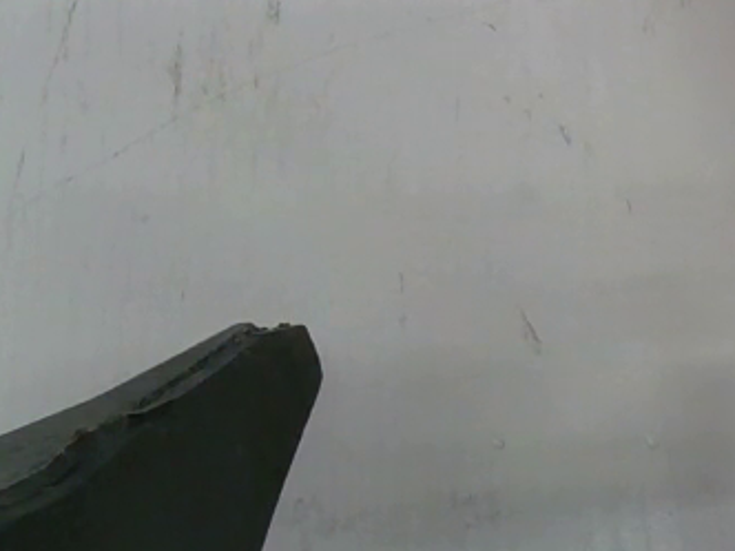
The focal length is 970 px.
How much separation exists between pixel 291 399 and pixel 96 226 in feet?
0.272

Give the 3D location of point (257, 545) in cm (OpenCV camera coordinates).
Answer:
(-1.5, 3.8, 14.4)

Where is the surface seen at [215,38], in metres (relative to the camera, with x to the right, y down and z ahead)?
(-0.034, -0.056, 0.236)

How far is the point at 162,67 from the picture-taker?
0.773ft

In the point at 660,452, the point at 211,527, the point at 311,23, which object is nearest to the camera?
the point at 211,527

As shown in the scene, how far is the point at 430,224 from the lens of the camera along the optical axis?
213mm

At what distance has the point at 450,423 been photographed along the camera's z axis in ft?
0.660

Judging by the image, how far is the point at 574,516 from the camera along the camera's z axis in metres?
0.192

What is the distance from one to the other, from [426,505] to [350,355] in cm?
3.5

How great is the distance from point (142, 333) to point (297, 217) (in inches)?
1.57

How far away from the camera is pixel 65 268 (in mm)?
225

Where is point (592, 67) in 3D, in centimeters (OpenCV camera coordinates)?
(5.2, -4.9, 21.8)

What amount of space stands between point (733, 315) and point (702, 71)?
5.9 centimetres

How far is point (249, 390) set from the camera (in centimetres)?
13.8

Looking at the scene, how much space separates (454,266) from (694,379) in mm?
57

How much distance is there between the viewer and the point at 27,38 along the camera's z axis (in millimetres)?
244

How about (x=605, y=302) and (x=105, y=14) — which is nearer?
(x=605, y=302)

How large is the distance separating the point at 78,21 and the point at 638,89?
13.3cm

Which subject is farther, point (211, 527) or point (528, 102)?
point (528, 102)

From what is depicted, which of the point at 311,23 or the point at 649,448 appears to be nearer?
the point at 649,448

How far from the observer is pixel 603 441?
0.194 m

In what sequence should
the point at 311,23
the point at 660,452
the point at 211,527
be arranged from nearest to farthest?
1. the point at 211,527
2. the point at 660,452
3. the point at 311,23

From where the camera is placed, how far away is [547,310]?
0.668 ft
